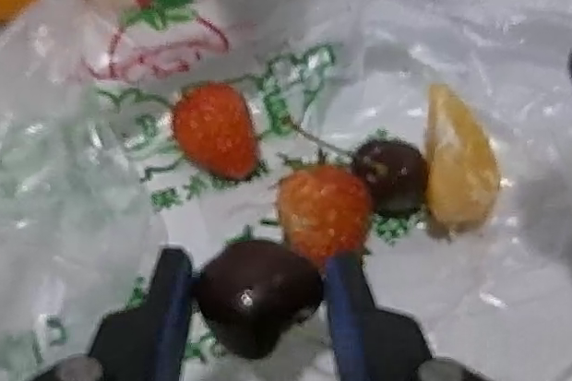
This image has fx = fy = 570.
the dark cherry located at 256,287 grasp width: 1.0 in
